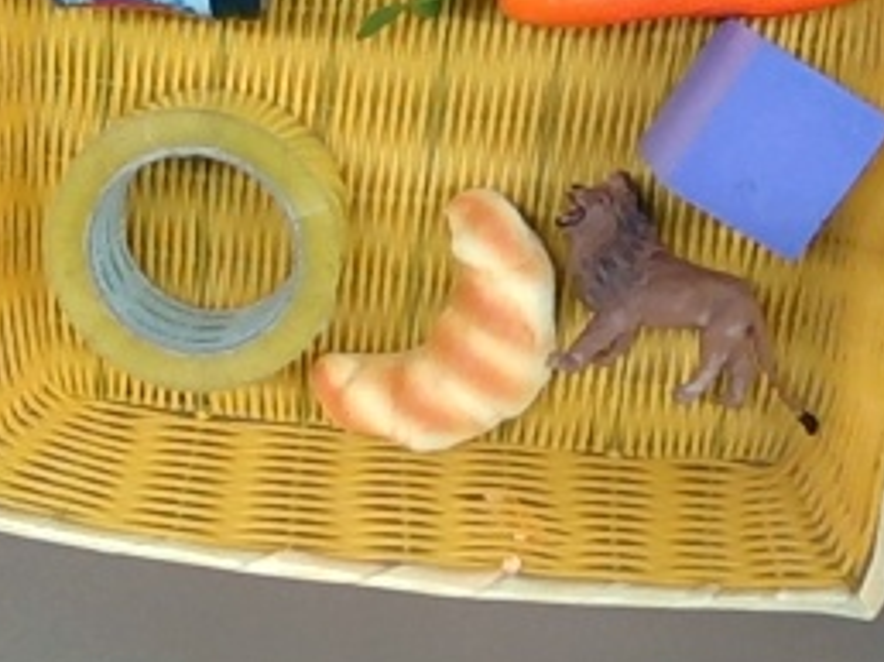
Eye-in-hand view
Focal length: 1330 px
Suppose the robot wants the yellow basket at (618, 495) to leave its view as fast as possible. Should it rotate the camera right or left?
left
Which way should the yellow basket at (618, 495) be pushed to move it toward the nearest side edge of the photo, left or right?
right
If someone claimed the tape at (169, 341) is smaller than the yellow basket at (618, 495), would they be in error?
no
